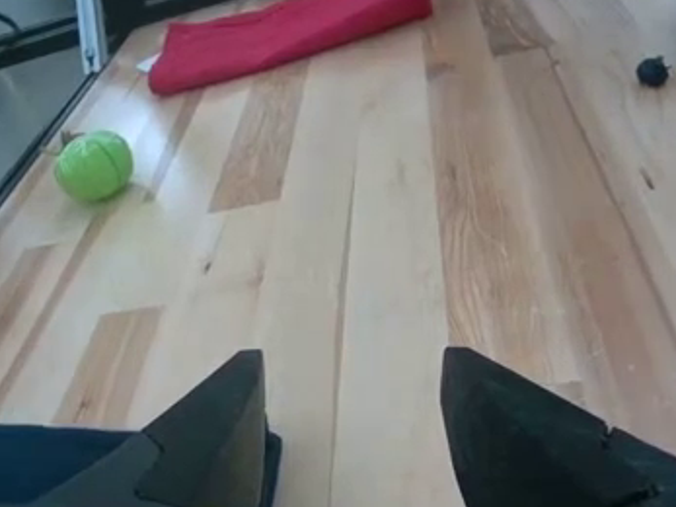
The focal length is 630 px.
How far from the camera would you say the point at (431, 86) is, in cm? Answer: 41.4cm
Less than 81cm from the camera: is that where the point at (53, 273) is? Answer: Yes
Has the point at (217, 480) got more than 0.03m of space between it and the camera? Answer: Yes
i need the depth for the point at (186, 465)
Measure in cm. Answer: 6.4cm
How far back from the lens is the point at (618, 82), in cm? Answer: 35.9cm
